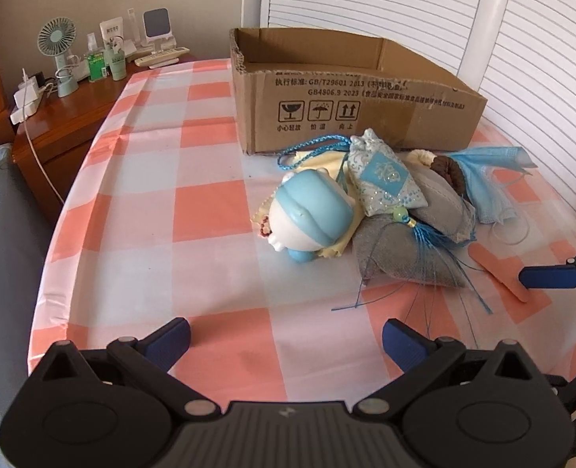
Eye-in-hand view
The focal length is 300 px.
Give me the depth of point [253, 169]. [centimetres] Its depth is about 23.8 centimetres.
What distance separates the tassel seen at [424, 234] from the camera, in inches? It's 6.8 inches away.
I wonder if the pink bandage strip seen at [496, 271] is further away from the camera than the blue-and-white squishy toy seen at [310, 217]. yes
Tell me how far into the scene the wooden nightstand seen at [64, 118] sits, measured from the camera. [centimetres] The camera is 41.8 centimetres from the wooden nightstand seen at [64, 118].
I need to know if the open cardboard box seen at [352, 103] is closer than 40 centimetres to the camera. yes
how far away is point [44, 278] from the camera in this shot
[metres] About 0.158 metres.
